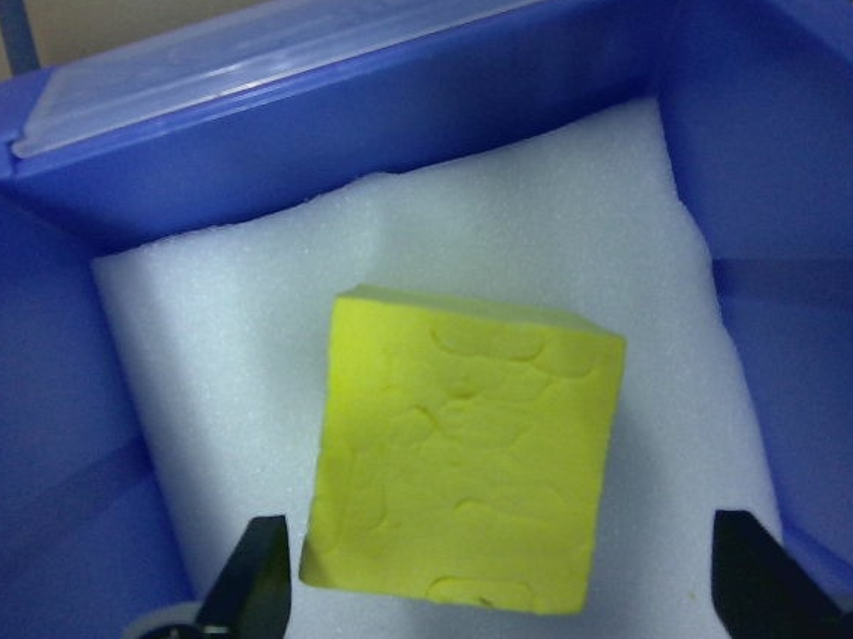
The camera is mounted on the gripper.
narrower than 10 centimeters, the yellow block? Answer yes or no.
yes
